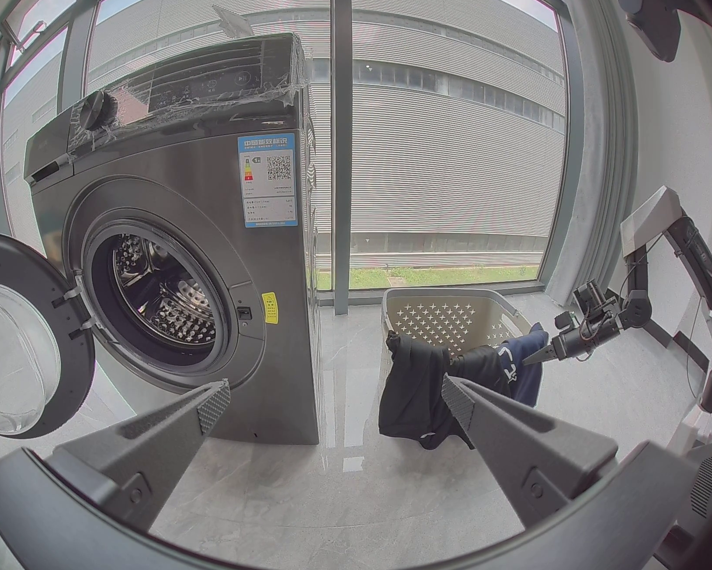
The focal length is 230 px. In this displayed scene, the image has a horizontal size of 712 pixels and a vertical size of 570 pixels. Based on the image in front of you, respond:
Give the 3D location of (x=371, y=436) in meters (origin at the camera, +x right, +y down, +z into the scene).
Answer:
(0.053, 0.444, 0.603)

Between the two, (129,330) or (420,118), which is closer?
(129,330)

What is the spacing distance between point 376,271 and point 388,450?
2.810 feet

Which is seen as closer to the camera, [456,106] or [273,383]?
[273,383]

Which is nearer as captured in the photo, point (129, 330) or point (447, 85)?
point (129, 330)

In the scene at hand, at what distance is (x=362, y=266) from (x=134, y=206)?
1037mm

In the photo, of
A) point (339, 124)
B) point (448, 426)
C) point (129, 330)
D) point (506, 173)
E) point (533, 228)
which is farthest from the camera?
point (533, 228)

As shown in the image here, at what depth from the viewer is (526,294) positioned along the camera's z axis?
138.1cm

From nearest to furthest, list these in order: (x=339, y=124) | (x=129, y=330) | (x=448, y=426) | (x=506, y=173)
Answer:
(x=129, y=330) → (x=448, y=426) → (x=339, y=124) → (x=506, y=173)

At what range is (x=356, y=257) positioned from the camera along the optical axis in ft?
3.837

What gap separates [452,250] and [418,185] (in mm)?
441

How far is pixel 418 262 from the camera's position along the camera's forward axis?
1252 millimetres

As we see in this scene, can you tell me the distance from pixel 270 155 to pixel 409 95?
37.76 inches

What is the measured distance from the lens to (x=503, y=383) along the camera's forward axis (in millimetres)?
439

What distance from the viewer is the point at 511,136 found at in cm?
95.1

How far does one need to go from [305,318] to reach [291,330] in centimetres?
3.4

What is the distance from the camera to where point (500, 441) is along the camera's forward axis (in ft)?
0.201

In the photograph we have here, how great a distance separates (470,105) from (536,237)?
98.9 cm

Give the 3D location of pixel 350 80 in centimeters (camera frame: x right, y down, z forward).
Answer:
(-0.1, -75.5, 65.1)

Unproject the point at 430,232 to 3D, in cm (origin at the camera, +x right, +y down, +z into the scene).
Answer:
(40.2, -27.3, 117.4)

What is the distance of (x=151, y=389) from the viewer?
399 millimetres

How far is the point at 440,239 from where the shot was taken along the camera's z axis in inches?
47.47

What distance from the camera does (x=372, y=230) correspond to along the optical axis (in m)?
1.109
